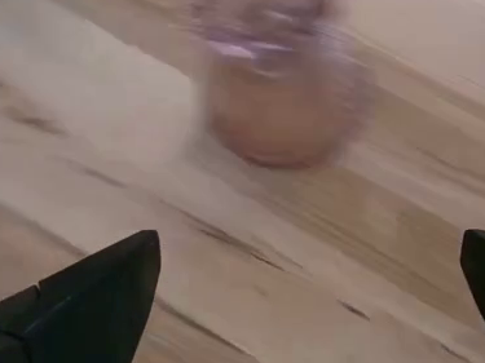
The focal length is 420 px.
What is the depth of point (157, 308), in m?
0.181
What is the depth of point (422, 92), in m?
0.179
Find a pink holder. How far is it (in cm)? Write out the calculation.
Position in the image: (278, 64)
Opposite edges: (203, 62), (342, 43)
Size in pixels = √((342 - 203)² + (62 - 43)²) = 140 px
Physical size ≈ 6.2 cm
Depth = focal length × physical size / size in pixels = 420 × 6.2 / 140 = 18.6 cm
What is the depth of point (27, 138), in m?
0.193
